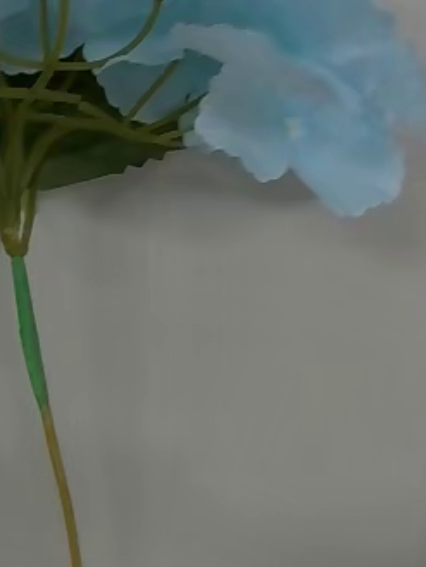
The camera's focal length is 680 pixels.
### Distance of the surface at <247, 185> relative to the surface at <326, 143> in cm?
about 5.8 centimeters

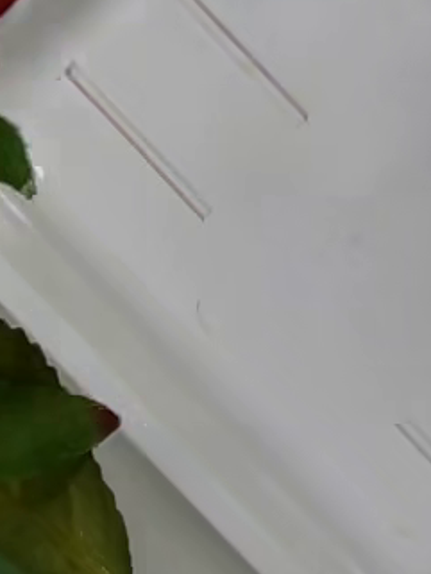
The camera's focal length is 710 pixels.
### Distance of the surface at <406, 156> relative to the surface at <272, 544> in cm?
about 14.1 centimeters

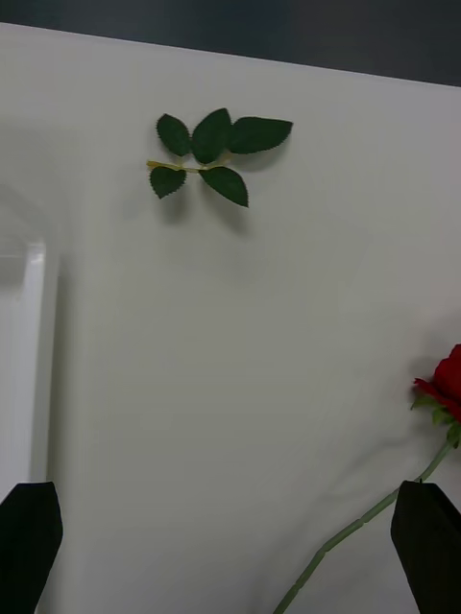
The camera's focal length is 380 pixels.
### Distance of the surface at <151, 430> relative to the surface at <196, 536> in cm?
about 8.5 centimeters

